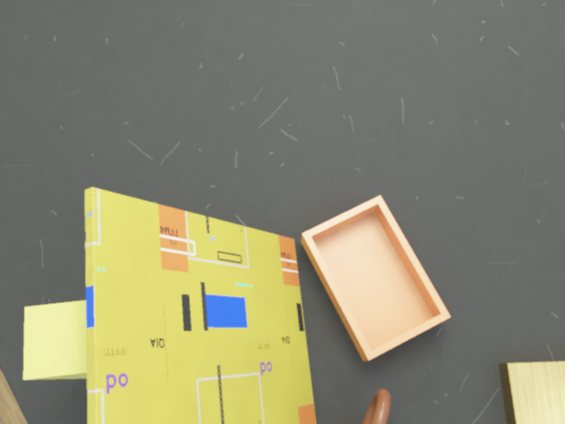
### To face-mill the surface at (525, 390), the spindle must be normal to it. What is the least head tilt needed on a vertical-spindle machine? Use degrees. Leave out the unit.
0

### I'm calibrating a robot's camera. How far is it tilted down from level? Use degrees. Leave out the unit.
74

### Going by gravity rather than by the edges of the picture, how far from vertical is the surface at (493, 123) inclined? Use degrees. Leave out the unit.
90

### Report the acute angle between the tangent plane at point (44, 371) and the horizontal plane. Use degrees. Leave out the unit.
0

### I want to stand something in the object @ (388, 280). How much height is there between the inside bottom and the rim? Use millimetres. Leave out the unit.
25

